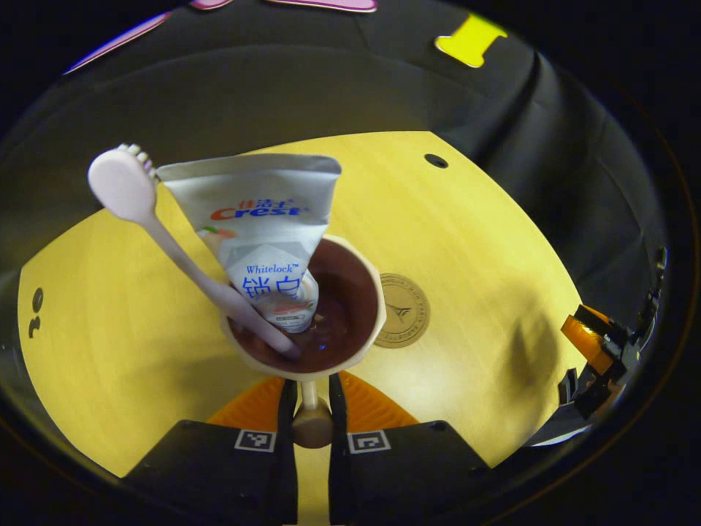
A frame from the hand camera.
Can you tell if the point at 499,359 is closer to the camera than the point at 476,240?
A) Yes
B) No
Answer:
A)
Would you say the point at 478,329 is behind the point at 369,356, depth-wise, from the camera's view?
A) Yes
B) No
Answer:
A)
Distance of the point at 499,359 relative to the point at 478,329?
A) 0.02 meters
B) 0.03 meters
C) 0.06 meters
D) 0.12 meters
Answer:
C)
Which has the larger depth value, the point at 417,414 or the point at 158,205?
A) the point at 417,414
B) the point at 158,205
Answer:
B)
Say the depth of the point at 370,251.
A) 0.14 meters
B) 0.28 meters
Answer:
B)
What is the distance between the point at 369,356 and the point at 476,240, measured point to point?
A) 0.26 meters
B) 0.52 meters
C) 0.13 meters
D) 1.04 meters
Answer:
A)
